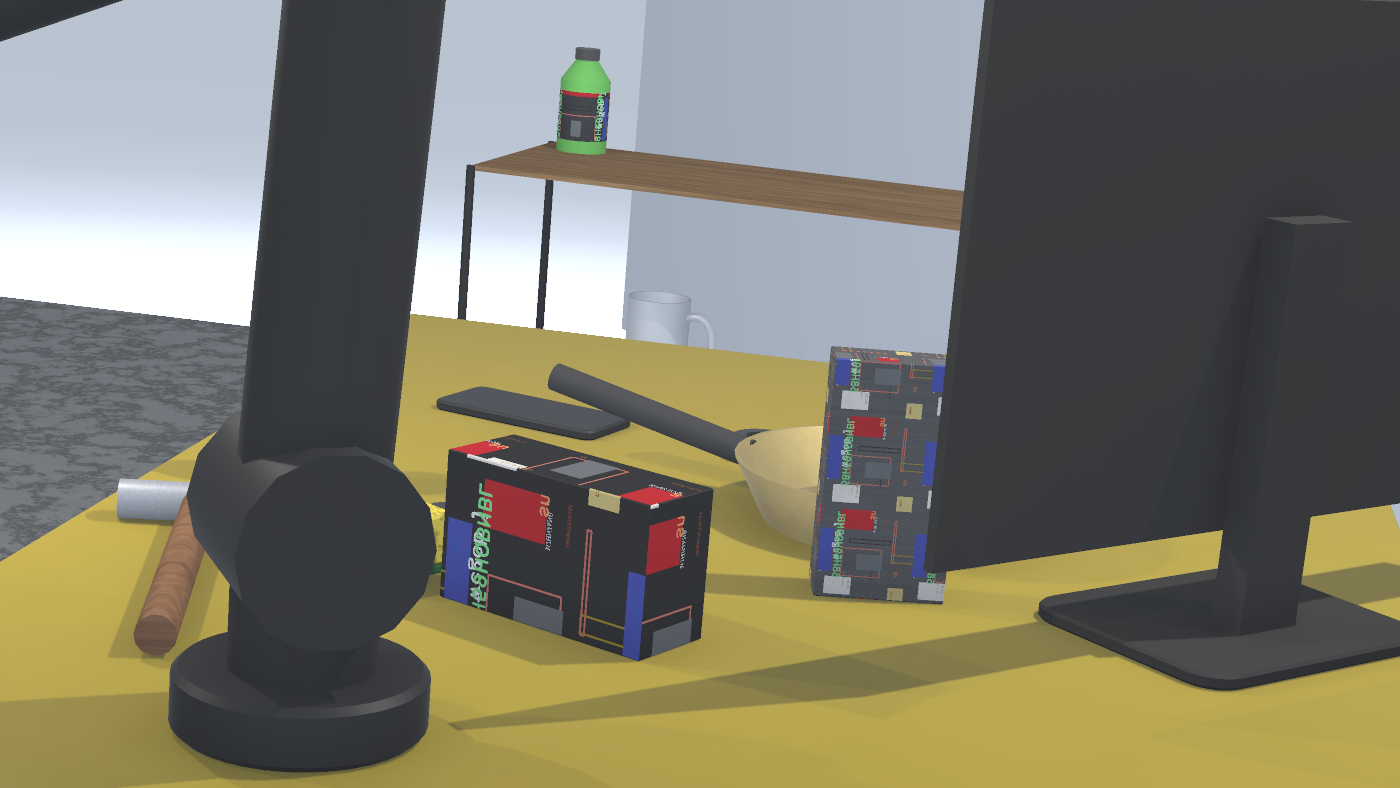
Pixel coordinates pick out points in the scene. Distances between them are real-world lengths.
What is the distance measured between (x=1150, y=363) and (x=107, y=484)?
3.803 m

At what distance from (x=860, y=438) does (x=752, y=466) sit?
238mm

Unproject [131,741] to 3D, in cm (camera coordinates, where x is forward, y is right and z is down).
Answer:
(127.6, -29.8, 18.2)

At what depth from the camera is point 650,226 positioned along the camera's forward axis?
22.279ft

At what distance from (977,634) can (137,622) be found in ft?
1.738

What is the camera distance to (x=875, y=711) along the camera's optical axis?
141.3 centimetres

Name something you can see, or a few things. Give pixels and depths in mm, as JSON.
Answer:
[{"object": "phone", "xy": [533, 413], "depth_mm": 2015}, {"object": "box", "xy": [877, 476], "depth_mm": 1601}]

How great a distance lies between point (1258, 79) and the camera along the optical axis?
4.933 ft

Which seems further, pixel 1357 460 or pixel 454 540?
pixel 1357 460

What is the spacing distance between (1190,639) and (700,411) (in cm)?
64.5

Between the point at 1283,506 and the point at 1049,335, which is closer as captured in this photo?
the point at 1049,335

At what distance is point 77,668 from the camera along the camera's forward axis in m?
1.375

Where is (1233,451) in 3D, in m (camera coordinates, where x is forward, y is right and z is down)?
(1.572, 0.344, 0.037)

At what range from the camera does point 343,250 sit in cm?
122.2

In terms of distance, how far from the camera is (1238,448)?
156.6cm

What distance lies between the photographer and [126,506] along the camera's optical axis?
64.95 inches

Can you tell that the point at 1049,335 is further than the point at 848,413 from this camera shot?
No

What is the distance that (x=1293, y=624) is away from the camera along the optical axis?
5.273 ft
